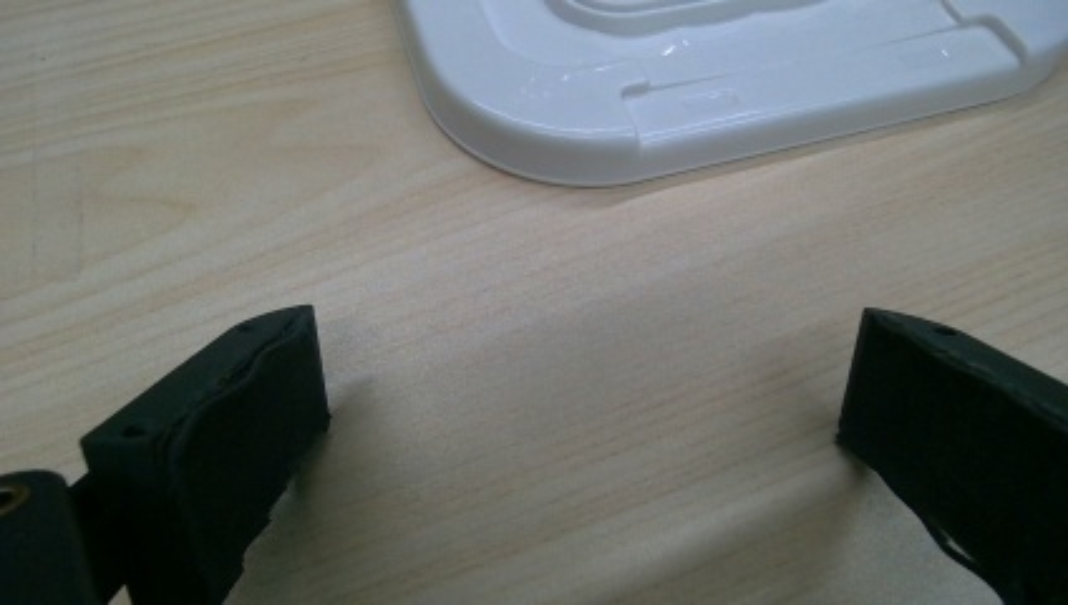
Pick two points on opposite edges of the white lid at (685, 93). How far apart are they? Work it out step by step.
Actual size ≈ 14.0 cm
Opposite edges: (424, 93), (1016, 93)
Size in the image = 1016 - 424 = 592 px
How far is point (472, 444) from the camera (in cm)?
9.7
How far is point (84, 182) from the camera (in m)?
0.124
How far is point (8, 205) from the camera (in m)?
0.121
